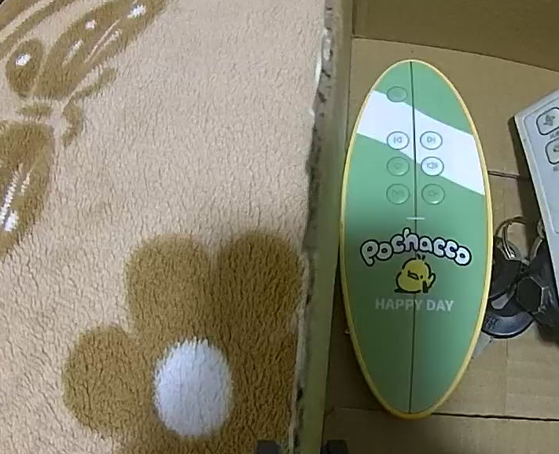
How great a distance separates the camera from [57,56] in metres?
0.272

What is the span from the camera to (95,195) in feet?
0.701

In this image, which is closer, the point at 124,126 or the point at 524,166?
the point at 524,166

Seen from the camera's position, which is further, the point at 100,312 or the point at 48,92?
the point at 48,92

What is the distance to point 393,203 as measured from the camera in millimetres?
172

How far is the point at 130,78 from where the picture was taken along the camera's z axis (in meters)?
0.244

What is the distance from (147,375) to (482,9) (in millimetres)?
206

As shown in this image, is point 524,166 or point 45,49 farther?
point 45,49

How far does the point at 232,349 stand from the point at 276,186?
0.068 metres

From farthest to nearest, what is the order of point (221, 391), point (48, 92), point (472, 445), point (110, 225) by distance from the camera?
point (48, 92) > point (110, 225) > point (221, 391) > point (472, 445)

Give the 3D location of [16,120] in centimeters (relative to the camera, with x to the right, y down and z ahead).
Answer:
(-15.3, -7.0, 25.4)

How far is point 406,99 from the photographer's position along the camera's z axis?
18.9cm

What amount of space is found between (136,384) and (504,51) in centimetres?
22.0

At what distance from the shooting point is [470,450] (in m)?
0.146

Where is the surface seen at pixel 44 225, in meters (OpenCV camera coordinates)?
(-0.111, -0.005, 0.213)

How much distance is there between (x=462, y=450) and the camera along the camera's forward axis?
0.480ft

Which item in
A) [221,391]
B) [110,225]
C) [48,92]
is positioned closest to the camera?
[221,391]

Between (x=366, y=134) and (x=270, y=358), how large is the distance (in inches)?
3.67

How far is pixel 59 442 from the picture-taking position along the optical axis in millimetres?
166

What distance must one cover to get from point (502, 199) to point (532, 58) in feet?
0.272

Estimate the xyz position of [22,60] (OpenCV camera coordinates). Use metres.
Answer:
(-0.168, -0.120, 0.280)

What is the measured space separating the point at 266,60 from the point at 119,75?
0.081m

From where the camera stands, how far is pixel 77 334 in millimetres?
185
